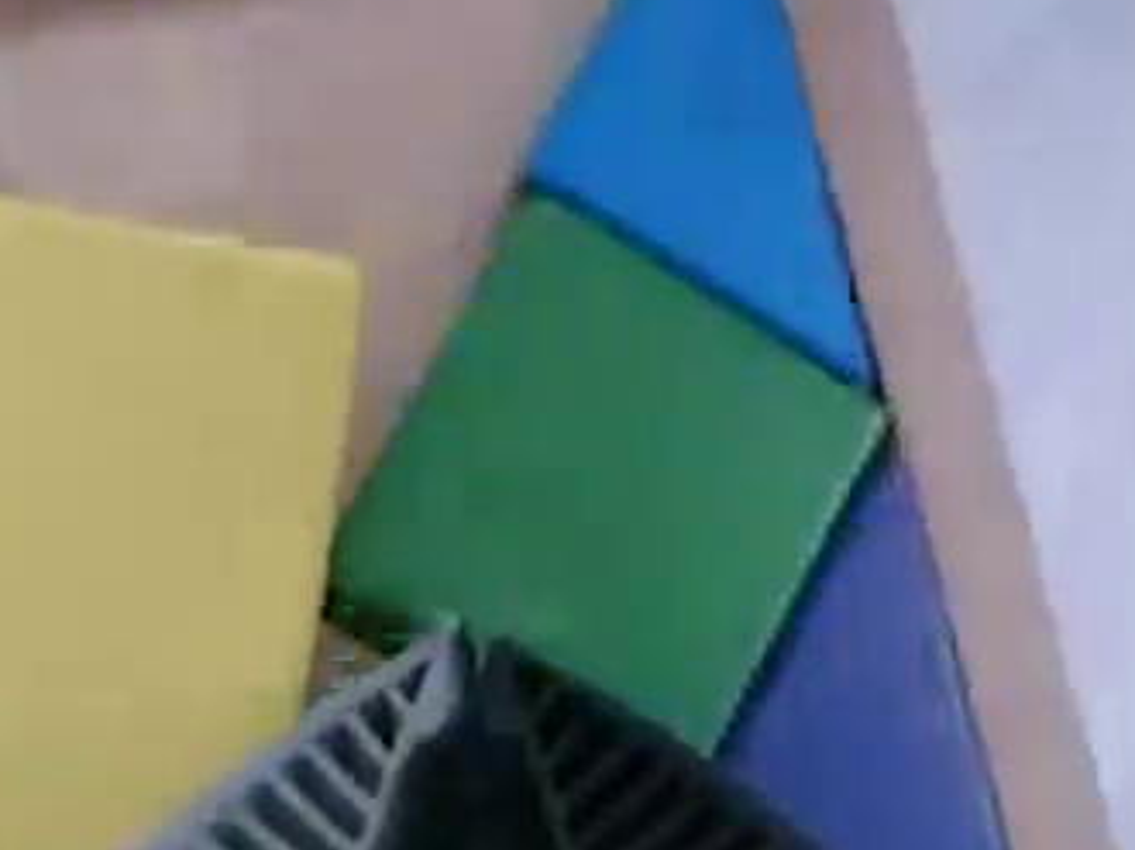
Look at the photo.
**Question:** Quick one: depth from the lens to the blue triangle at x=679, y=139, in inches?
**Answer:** Approximately 5.0 in.

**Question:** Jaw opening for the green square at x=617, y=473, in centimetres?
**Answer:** That'd be about 3.5 cm.

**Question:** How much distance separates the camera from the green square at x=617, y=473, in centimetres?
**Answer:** Somewhere near 12.6 cm.

